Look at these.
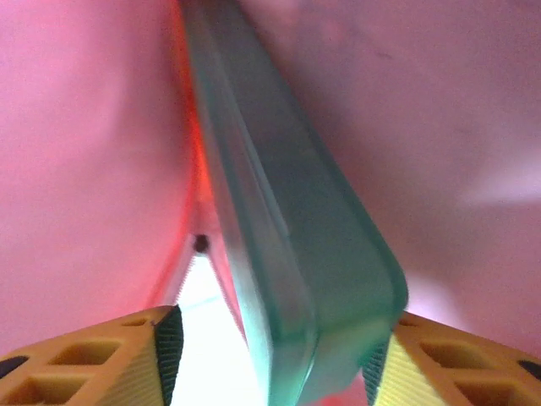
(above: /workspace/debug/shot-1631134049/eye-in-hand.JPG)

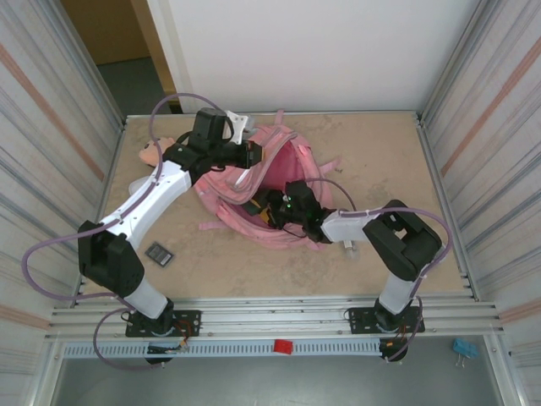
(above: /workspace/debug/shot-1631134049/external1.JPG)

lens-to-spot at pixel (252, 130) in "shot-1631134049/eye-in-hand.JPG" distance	8.9 centimeters
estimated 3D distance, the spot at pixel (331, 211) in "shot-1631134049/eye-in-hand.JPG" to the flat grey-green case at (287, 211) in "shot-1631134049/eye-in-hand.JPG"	1.0 centimeters
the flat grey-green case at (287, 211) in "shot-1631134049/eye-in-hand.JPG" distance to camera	7.4 centimeters
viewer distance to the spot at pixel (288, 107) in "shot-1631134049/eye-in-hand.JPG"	9.6 centimeters
